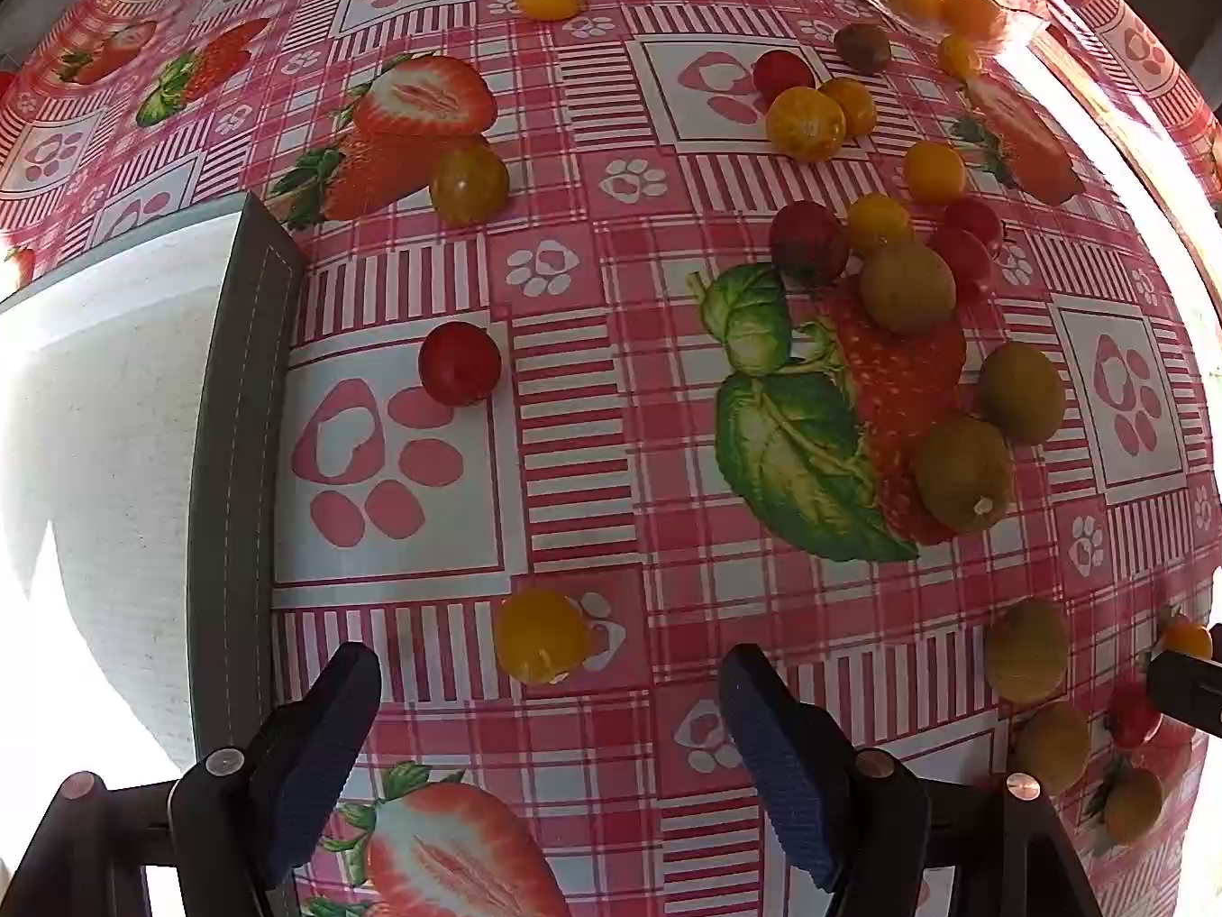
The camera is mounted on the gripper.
Does the red cherry tomato at (458, 366) measure wider than 3.5 centimetres across?
[A] No
[B] Yes
Answer:
A
I'd like to know the width of the yellow cherry tomato at (542, 638).
Answer:
1.9 centimetres
depth of the yellow fruit at (803, 122)
[A] 12.0 centimetres
[B] 3.7 centimetres
[C] 6.7 centimetres
Answer:
A
How far would I have to move to get from the yellow cherry tomato at (542, 638) to the red cherry tomato at (458, 366) in a straight line?
[A] 3.8 centimetres
[B] 6.3 centimetres
Answer:
B
How much distance separates the camera from the yellow cherry tomato at (542, 638)?
[A] 7.6 centimetres
[B] 5.3 centimetres
[C] 10.9 centimetres
[D] 15.5 centimetres
Answer:
C
